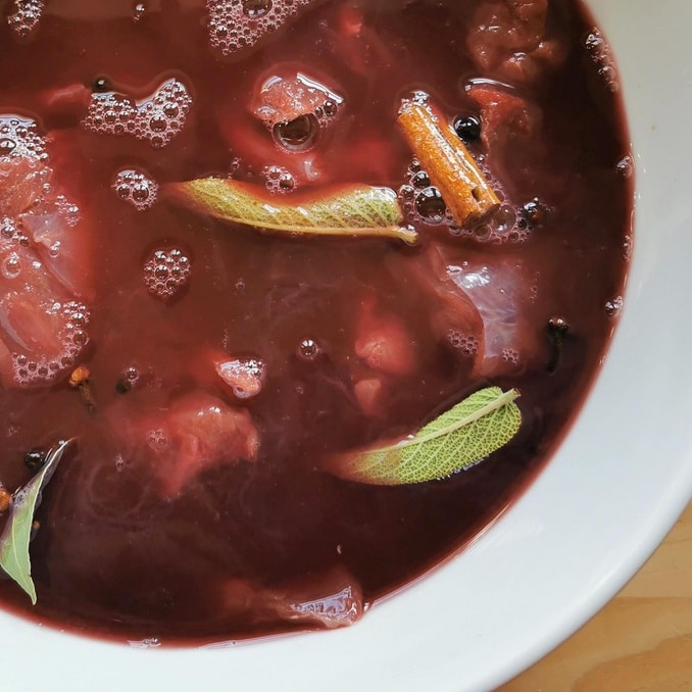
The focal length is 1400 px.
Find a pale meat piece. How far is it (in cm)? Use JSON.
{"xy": [186, 439], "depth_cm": 30.4}
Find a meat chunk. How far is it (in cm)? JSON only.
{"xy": [17, 301], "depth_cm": 30.6}
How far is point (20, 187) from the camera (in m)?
0.31
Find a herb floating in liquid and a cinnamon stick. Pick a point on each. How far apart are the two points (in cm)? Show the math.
Herb floating in liquid: pixel (298, 213), depth ~ 30.0 cm
Cinnamon stick: pixel (446, 161), depth ~ 29.9 cm
Offset across the image ~ 3.3 cm
Depth offset = 30.0 - 29.9 = 0.1 cm
Total distance = sqrt(offset across the image**2 + depth offset**2) = sqrt(3.3**2 + 0.1**2) = 3.3 cm
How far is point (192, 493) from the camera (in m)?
0.30
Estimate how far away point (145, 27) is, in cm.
30.6
